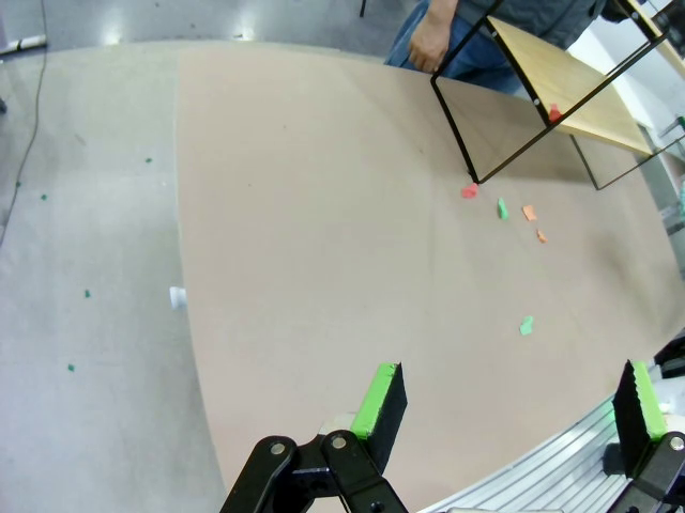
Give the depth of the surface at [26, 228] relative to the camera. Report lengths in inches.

That's 33.5 in.

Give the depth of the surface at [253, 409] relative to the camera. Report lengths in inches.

That's 13.7 in.

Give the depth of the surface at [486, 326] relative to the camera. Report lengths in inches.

That's 20.3 in.

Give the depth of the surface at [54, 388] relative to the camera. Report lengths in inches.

That's 30.7 in.

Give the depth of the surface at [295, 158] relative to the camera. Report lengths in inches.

That's 18.8 in.

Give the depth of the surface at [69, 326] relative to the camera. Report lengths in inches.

That's 33.8 in.

